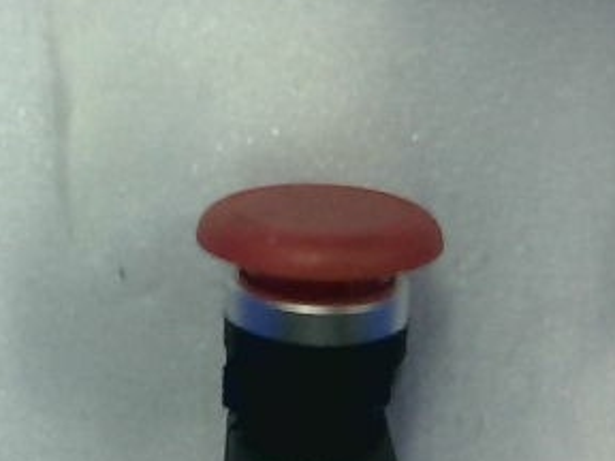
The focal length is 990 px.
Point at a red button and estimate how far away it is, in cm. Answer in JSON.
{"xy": [319, 244], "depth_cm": 14.0}
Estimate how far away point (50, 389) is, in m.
0.18
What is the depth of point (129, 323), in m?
0.18
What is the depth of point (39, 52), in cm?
17.0
